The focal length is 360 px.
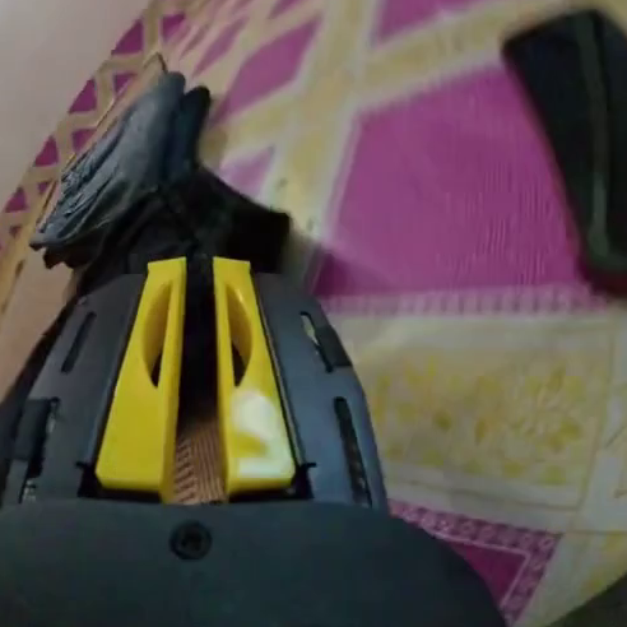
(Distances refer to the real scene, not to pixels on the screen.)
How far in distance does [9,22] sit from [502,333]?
2425mm

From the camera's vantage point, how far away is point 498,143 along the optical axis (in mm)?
263

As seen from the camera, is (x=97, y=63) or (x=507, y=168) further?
(x=97, y=63)

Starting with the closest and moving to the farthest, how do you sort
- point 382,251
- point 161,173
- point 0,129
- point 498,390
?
1. point 498,390
2. point 382,251
3. point 161,173
4. point 0,129

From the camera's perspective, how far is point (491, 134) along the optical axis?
0.887 ft

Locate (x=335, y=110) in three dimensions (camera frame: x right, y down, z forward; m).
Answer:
(0.038, -0.238, 0.397)

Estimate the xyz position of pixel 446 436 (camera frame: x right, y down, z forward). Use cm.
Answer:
(8.5, 7.5, 21.9)

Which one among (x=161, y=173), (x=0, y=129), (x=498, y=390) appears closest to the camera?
(x=498, y=390)

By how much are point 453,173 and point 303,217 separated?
15.0 cm

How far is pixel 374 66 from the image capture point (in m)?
0.385

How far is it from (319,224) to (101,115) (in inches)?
82.03

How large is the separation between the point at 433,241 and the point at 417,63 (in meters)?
0.228

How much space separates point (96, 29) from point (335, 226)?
6.881ft

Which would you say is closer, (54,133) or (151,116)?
(151,116)

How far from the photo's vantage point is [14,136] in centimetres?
150.4

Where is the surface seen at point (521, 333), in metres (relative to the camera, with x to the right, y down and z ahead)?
(0.130, 0.015, 0.214)

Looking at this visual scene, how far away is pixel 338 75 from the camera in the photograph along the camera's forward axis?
42.1cm

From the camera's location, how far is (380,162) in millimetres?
330

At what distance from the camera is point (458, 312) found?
0.798ft

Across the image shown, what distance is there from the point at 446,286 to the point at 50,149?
2.392 metres

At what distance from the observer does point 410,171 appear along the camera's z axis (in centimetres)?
30.6

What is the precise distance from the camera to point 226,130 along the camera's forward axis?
0.541 metres
